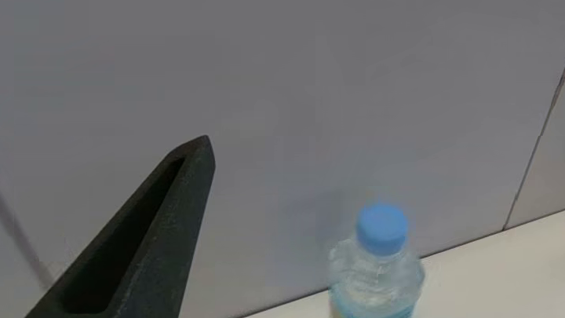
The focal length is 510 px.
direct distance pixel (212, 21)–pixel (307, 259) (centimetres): 24
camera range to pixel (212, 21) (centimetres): 28
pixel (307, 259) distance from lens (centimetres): 44
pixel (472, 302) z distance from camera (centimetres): 46
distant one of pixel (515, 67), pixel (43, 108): pixel (515, 67)
